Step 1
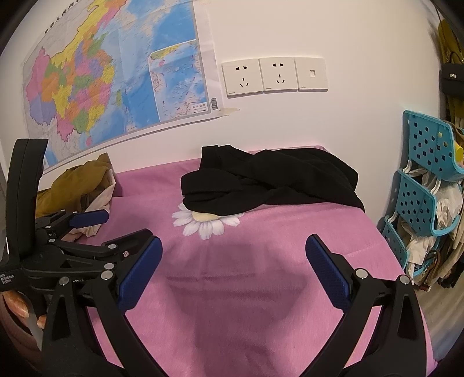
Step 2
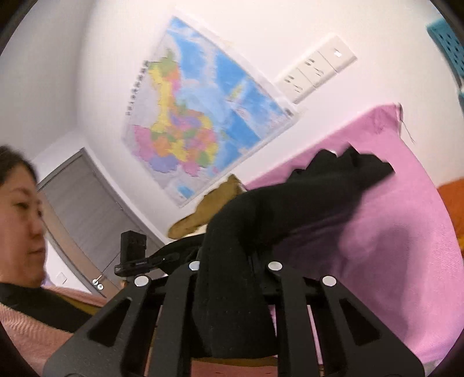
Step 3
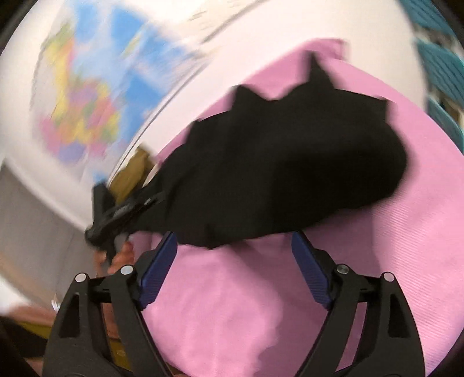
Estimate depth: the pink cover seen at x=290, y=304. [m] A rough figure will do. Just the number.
0.11
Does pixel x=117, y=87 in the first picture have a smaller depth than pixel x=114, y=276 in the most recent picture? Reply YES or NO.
NO
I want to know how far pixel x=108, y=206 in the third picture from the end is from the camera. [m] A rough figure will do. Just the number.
0.39
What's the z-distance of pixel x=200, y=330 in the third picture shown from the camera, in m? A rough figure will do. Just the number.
0.14
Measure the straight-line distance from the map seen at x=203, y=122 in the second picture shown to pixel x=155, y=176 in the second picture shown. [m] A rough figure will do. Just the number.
0.57
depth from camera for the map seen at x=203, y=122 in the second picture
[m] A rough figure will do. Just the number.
0.66
